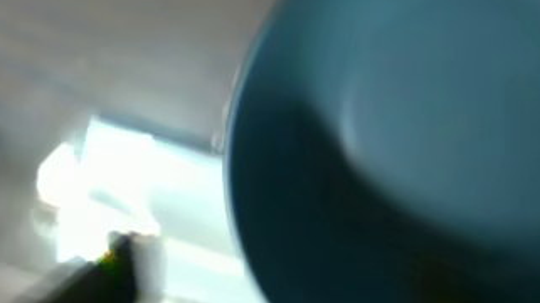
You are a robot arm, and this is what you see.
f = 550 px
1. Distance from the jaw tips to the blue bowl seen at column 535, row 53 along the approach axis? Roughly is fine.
Depth-wise, along the approach, the blue bowl seen at column 535, row 53 lies in front of the fingers by 12 cm.
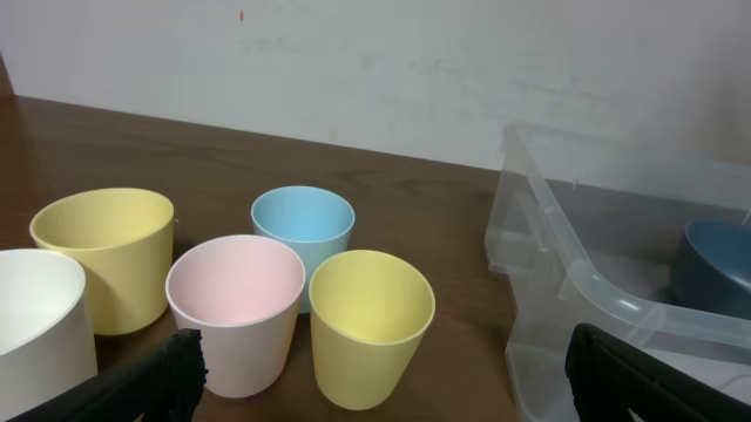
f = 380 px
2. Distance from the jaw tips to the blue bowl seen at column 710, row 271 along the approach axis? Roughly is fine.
Depth-wise, along the approach, the blue bowl seen at column 710, row 271 lies in front of the fingers by 20 cm.
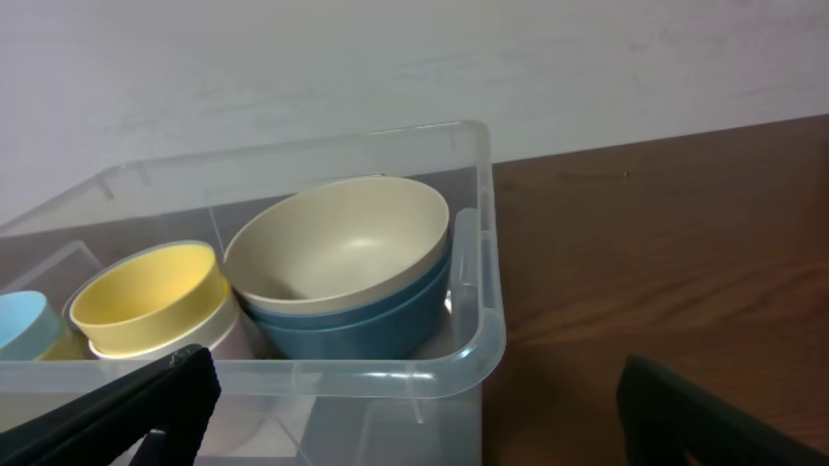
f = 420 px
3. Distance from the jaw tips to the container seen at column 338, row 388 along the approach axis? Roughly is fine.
Depth-wise, along the approach, the container seen at column 338, row 388 lies in front of the fingers by 3 cm.
